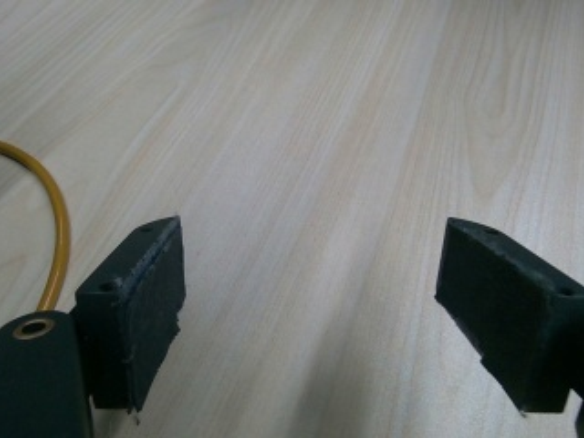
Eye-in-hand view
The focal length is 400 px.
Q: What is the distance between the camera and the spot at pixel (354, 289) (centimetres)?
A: approximately 15 cm
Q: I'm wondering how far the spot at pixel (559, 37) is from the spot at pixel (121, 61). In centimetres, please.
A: approximately 25 cm
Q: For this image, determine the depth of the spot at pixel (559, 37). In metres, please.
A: approximately 0.23 m
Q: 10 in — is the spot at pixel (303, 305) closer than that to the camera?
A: yes
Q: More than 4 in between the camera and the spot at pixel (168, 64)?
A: yes
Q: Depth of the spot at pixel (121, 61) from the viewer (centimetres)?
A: approximately 22 cm
